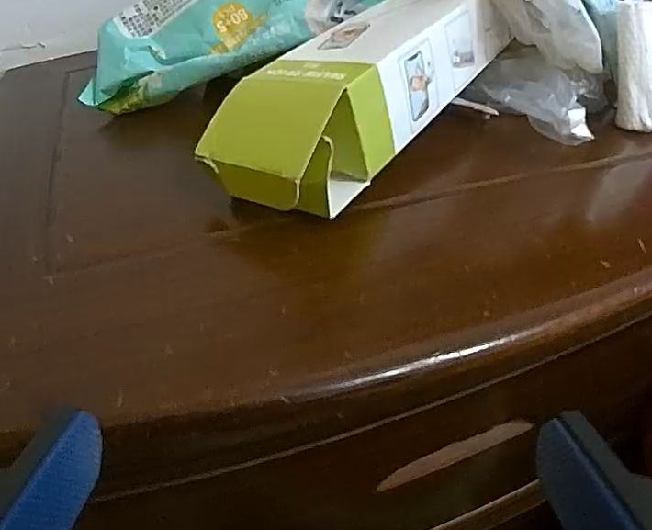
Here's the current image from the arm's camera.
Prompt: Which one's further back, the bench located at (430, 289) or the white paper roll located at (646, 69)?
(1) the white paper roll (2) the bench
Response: (1) the white paper roll

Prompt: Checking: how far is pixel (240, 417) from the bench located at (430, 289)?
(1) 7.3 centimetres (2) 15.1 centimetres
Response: (1) 7.3 centimetres

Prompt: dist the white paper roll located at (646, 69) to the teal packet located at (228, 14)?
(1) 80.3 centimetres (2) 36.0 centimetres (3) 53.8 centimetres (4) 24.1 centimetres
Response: (4) 24.1 centimetres

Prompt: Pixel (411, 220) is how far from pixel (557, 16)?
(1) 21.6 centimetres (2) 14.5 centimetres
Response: (2) 14.5 centimetres

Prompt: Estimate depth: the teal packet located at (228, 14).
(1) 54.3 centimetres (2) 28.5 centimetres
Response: (2) 28.5 centimetres

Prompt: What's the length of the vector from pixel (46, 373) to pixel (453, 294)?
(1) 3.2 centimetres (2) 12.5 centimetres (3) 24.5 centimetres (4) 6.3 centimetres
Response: (2) 12.5 centimetres

